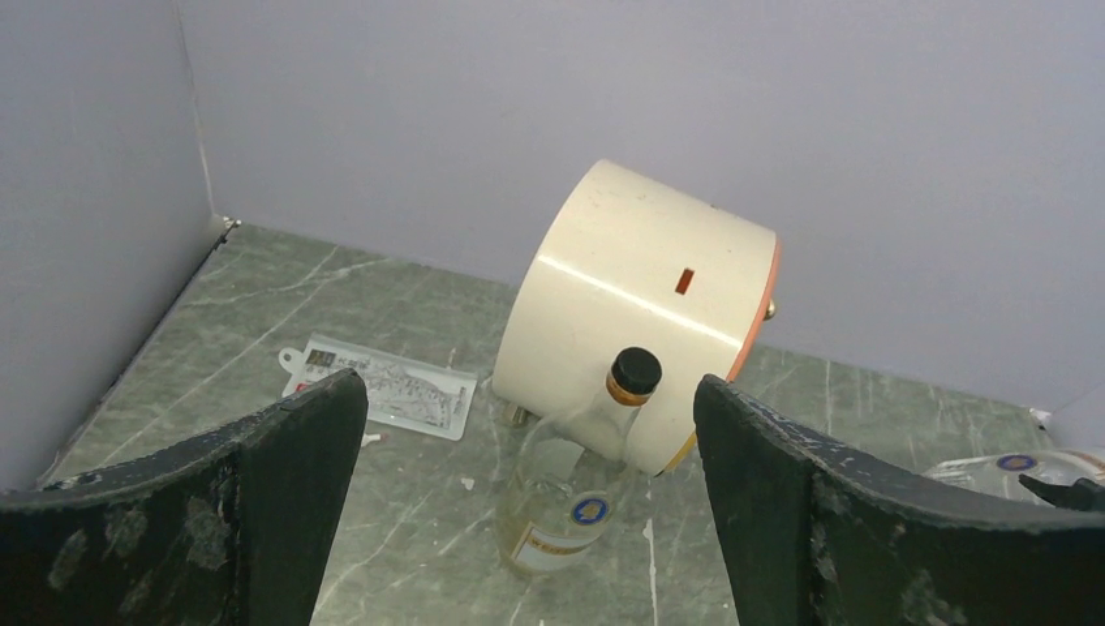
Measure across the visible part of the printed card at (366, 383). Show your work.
True size ≈ 19.4 cm
Opposite edges: (277, 361), (469, 409)
Size in the image = sqrt((469 - 277)^2 + (409 - 361)^2) = 198 px
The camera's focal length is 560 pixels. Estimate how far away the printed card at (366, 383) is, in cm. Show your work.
Distance from the camera = focal length * true size / size in the image = 560 * 19.4 / 198 = 54.9 cm
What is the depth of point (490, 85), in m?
0.55
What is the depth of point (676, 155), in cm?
58.3
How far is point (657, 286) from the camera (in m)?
0.41
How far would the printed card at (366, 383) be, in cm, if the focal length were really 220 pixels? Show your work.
Distance from the camera = focal length * true size / size in the image = 220 * 19.4 / 198 = 21.6 cm
